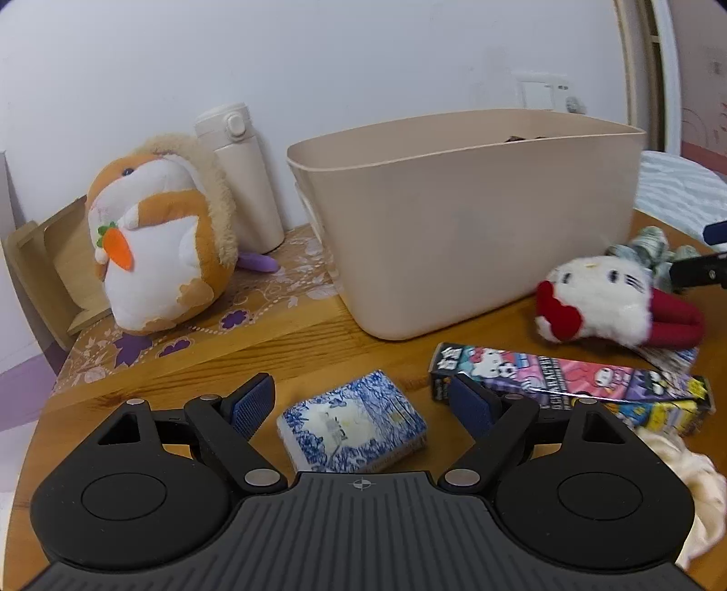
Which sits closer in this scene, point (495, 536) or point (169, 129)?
point (495, 536)

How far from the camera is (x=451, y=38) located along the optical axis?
37.3 cm

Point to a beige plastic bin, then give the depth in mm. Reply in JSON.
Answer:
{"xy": [463, 227], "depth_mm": 172}

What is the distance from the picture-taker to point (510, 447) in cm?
7.0

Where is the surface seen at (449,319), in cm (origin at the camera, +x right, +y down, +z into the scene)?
(5.6, 1.4, 21.4)

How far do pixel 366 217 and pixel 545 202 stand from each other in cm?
11.0

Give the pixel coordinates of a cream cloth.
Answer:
[695, 482]

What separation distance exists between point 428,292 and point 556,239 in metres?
0.100

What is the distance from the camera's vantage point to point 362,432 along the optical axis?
150mm

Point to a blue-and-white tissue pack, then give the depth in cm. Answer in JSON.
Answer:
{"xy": [352, 428], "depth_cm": 15.3}

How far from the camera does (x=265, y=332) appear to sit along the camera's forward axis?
0.858ft

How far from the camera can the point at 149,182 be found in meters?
0.233

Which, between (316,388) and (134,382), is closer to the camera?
(316,388)

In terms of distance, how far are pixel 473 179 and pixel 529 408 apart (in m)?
0.114

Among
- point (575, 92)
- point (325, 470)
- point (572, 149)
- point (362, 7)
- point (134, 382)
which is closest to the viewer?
point (325, 470)

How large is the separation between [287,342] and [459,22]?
494 millimetres

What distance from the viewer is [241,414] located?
0.106m

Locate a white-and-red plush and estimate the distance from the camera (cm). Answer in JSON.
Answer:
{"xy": [599, 299], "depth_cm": 15.0}

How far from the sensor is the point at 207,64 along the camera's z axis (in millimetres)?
307

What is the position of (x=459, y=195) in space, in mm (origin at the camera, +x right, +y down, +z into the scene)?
(48, -51, 159)

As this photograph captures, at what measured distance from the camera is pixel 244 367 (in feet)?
0.754

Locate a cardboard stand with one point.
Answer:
(41,254)

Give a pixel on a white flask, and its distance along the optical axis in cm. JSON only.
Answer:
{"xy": [245, 181], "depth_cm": 34.0}
